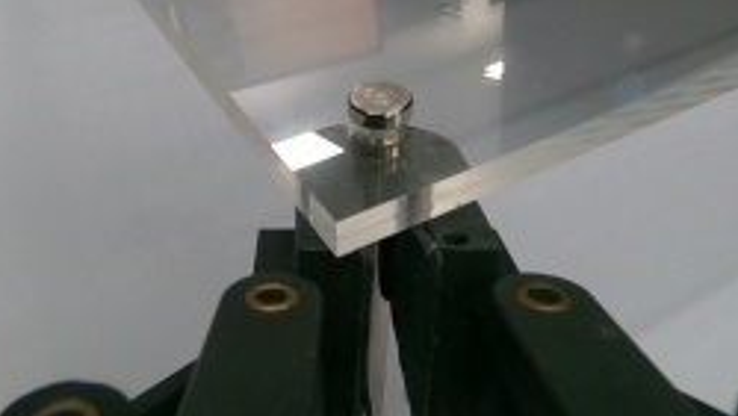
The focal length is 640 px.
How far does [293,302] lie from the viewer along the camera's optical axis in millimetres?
68

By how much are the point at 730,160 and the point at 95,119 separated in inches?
6.58

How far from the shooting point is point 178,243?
0.458ft

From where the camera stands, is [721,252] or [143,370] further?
[721,252]

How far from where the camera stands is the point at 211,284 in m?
0.135

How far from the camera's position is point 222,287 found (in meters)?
0.135

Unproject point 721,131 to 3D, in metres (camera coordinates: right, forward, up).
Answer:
(0.097, 0.186, 0.022)

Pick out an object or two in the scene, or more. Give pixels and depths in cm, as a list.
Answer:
- round metal cap (382,107): 7.1 cm

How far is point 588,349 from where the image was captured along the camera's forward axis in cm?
6.4

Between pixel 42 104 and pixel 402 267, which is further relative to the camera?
pixel 42 104

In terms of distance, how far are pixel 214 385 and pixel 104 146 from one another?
0.113 meters

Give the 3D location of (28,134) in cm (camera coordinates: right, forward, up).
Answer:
(-8.5, 15.1, 1.8)

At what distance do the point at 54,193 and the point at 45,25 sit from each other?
0.204 ft

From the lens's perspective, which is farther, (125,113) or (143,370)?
(125,113)

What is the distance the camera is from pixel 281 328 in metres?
0.064

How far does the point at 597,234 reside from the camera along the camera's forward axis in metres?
0.158

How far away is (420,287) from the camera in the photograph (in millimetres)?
81
